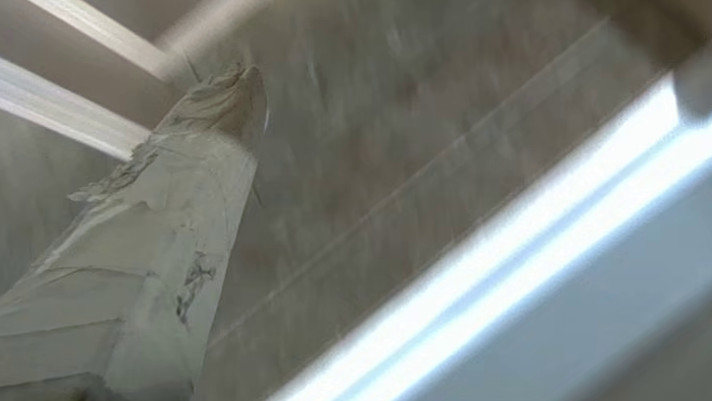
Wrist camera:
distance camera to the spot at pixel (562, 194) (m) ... 0.45
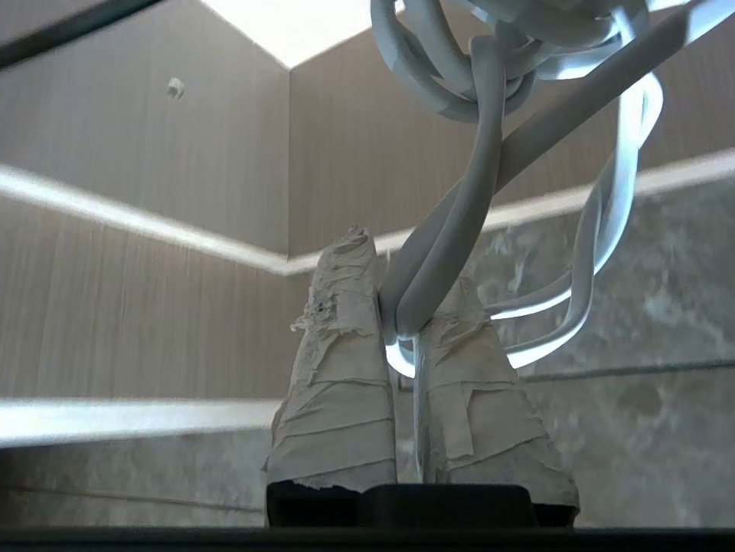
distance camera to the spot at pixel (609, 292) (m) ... 0.29
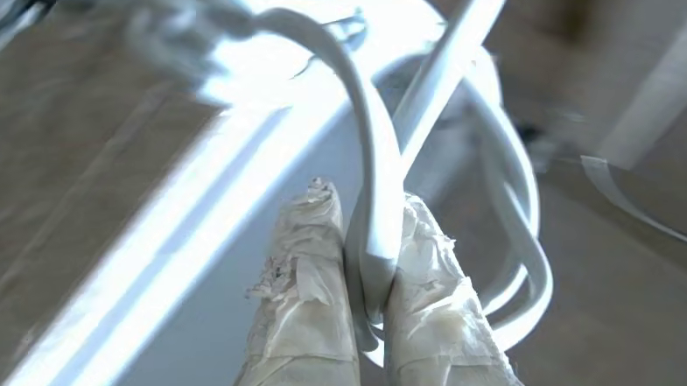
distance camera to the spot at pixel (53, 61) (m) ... 0.52
